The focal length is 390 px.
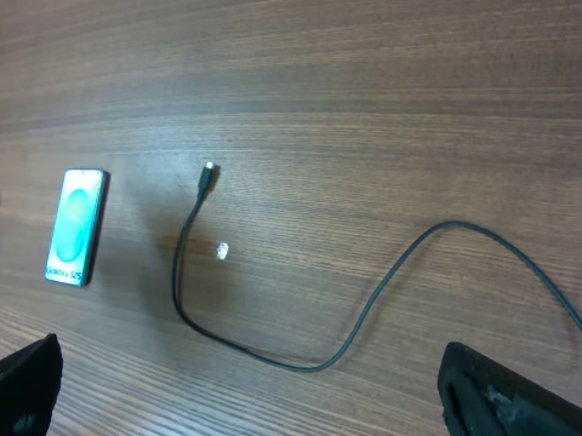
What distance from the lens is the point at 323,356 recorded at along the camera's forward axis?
349mm

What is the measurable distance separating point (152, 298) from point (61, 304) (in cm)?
13.8

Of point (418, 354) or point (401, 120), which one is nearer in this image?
point (418, 354)

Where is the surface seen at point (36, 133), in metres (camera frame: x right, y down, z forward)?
(-0.363, -0.121, 0.526)

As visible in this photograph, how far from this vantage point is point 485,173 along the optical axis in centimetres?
33.5

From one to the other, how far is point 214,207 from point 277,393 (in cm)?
19.1

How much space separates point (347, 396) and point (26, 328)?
0.405m

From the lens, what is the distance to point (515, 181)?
328 millimetres

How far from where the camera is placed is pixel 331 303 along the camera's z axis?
35.5cm

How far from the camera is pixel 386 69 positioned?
0.378 meters

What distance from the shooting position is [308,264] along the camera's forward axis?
36.7 cm

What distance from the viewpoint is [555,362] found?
29.9 cm

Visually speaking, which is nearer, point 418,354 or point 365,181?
point 418,354

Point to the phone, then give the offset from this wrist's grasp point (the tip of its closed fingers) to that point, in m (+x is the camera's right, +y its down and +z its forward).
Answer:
(76, 227), offset (-0.252, -0.023, 0.363)

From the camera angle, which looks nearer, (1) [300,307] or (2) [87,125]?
(1) [300,307]

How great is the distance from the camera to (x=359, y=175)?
368 millimetres

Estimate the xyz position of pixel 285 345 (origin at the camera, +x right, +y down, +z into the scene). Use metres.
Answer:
(-0.006, 0.117, 0.361)

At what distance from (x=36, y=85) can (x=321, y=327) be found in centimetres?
53.6
